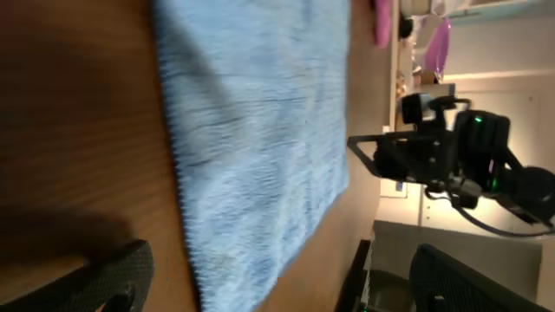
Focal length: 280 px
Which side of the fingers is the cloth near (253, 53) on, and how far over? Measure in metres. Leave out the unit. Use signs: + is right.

-0.014

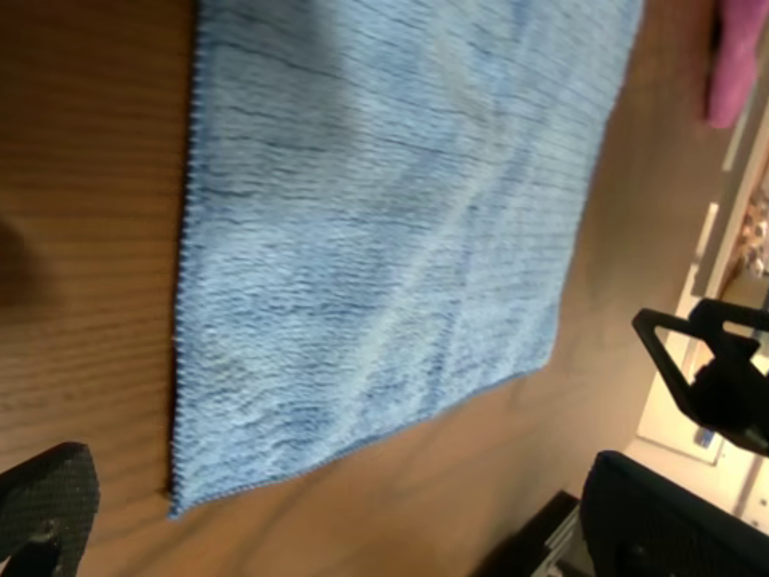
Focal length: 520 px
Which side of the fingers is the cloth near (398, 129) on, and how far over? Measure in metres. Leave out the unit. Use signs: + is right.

0.023

